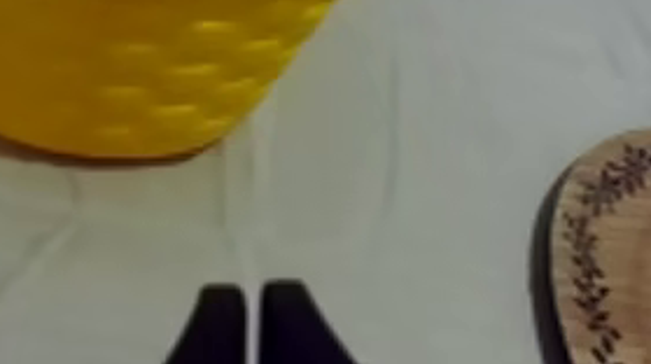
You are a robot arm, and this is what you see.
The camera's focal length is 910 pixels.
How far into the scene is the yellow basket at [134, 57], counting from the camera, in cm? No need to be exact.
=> I'd say 33cm.
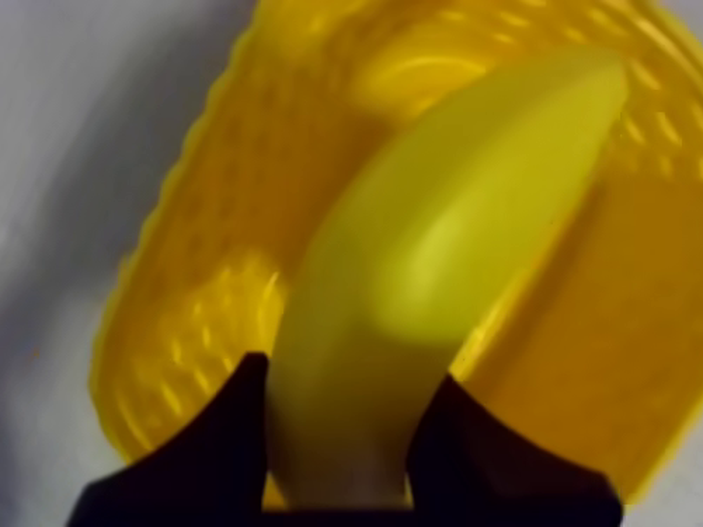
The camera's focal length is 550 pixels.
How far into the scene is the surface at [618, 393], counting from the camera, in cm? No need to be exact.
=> I'd say 19cm.
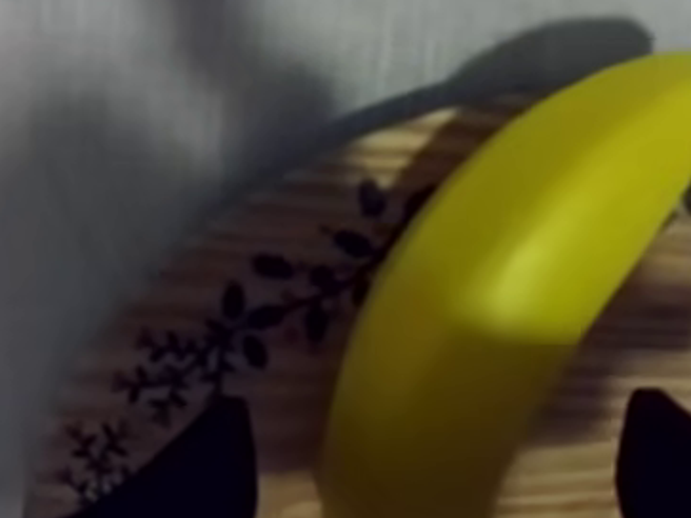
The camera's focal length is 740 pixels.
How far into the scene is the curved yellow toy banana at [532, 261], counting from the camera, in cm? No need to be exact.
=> I'd say 11cm.
